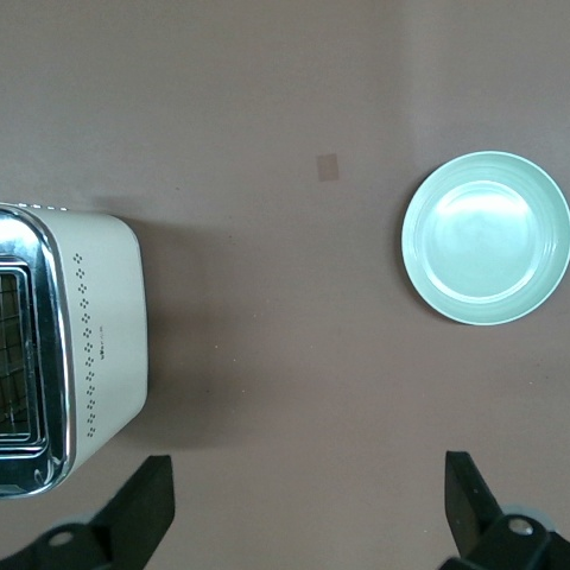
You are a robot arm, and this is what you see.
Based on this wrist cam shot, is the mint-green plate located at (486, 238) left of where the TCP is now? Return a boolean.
false
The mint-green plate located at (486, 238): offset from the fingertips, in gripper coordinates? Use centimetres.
right 18 cm; up 9 cm; forward 39 cm
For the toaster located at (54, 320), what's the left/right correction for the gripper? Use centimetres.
left 22 cm
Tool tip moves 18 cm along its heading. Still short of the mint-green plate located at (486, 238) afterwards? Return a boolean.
true
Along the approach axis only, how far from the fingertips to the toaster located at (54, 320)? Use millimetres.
~204 mm
